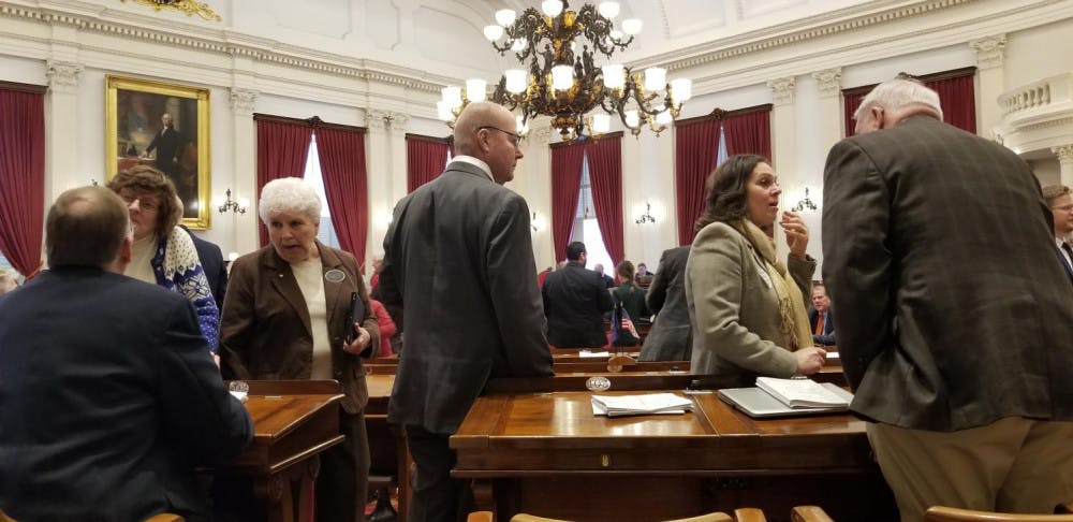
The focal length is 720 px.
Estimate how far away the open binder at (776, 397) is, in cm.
194.3
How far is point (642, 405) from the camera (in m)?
1.934
